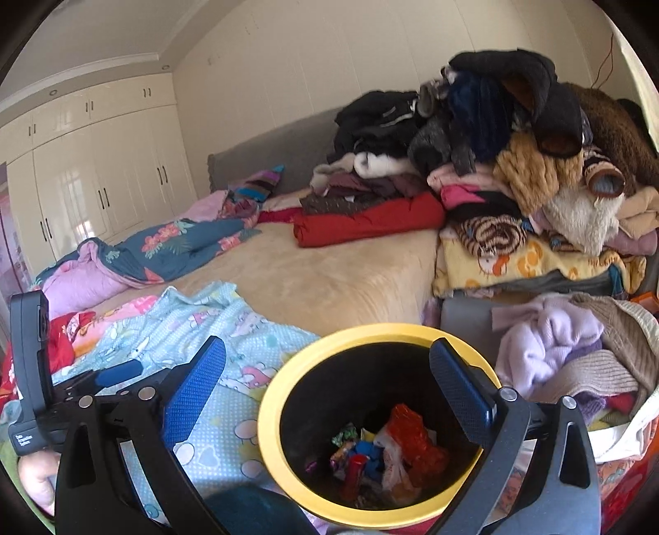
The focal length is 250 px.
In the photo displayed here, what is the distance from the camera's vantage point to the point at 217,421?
275 millimetres

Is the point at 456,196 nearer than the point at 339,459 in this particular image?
No

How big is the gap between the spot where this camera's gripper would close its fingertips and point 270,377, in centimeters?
25.8

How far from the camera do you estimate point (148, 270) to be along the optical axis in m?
0.878

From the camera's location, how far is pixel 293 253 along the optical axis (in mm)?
856

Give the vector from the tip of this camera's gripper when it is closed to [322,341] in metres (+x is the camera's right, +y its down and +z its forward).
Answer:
(-0.008, 0.063, 0.215)

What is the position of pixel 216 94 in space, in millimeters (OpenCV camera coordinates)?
(-1169, -1832, 1979)

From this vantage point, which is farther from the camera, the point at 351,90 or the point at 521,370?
the point at 351,90

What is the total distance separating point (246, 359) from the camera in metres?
0.381

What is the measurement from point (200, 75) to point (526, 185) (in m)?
3.130

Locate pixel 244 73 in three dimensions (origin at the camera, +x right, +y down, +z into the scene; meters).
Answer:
(-0.765, -1.808, 1.699)

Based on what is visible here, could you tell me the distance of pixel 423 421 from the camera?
1.127 ft

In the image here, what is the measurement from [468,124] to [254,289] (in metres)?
0.773

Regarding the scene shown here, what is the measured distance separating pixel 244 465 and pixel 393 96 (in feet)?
4.338

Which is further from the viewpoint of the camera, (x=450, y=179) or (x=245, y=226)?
(x=245, y=226)

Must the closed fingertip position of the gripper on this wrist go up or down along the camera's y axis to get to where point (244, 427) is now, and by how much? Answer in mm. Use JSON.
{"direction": "down", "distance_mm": 172}

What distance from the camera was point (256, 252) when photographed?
0.974m

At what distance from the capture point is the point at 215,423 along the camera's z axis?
272 millimetres

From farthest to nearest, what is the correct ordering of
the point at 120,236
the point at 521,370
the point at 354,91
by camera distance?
the point at 120,236
the point at 354,91
the point at 521,370

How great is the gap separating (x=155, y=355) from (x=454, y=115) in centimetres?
103.8

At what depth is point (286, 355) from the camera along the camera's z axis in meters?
0.380

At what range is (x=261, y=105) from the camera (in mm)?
1794

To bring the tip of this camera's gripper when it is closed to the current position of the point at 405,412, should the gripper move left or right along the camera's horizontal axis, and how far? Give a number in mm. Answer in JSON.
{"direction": "right", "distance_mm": 117}

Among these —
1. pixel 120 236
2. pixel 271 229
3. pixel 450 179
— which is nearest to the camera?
pixel 450 179

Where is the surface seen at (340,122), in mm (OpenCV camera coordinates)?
(59, -697, 1052)

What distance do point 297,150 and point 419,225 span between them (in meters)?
1.162

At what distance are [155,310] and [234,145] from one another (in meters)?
2.107
